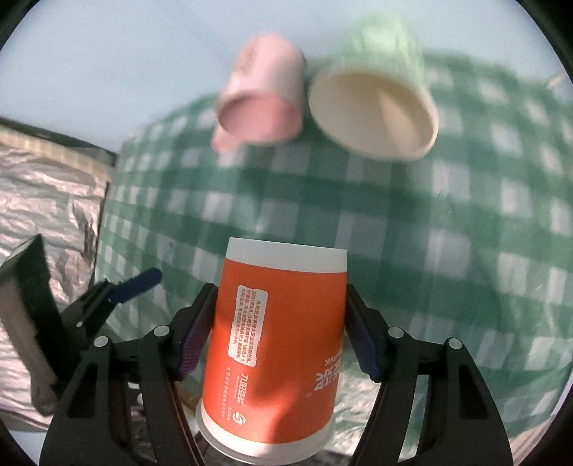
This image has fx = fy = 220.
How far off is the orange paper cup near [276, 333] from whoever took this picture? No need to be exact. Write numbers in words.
eight centimetres
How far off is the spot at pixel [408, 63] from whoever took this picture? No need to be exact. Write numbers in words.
eight centimetres
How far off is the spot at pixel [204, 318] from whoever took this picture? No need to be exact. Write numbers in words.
nine centimetres
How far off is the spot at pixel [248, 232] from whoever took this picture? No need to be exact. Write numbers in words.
twenty centimetres
